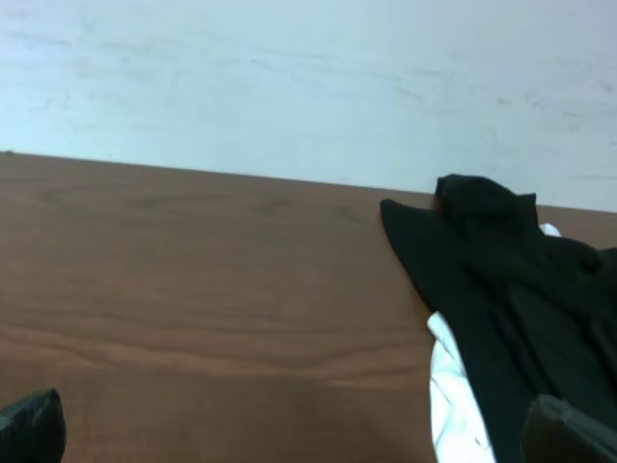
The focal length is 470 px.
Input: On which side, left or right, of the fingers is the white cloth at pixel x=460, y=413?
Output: Right.
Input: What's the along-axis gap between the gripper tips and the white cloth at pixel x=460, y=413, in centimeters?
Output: About 16.7 centimeters.
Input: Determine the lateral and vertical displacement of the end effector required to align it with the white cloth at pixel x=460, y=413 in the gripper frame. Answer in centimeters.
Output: 10.9 centimeters to the right; 15.0 centimeters down.
